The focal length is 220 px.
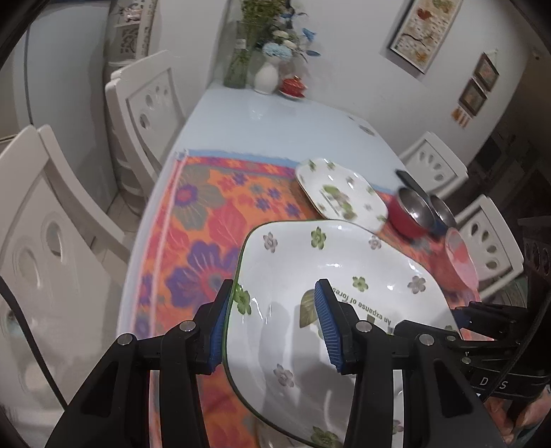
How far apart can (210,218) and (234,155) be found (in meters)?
0.17

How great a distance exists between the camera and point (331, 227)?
0.18 metres

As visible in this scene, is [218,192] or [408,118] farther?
[408,118]

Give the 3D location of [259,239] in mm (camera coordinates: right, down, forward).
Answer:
(-10, 10, 141)

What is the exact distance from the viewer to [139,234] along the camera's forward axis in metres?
0.25

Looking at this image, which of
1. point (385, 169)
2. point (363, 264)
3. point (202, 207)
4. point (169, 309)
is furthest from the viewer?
point (385, 169)

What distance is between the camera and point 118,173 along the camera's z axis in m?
1.02

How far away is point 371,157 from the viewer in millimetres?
649

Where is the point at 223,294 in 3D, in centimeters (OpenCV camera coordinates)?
(-2.6, 3.4, 10.1)

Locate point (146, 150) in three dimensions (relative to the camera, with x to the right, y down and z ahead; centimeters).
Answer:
(-29.3, -16.8, 41.2)

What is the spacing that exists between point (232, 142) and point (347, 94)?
2.520ft

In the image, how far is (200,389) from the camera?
0.517 ft

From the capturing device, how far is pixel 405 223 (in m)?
0.38

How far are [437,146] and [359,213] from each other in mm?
846

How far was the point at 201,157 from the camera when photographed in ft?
1.24

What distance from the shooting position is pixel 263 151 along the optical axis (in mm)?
456

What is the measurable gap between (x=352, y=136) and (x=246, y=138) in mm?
450

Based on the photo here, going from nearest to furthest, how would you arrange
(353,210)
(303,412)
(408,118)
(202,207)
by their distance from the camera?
(303,412), (202,207), (353,210), (408,118)

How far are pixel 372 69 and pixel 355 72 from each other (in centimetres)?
9.2

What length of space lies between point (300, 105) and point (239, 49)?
34.1 cm

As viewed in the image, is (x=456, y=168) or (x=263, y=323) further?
(x=456, y=168)

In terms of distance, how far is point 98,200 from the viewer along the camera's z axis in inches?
35.12

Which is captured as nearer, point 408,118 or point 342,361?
point 342,361
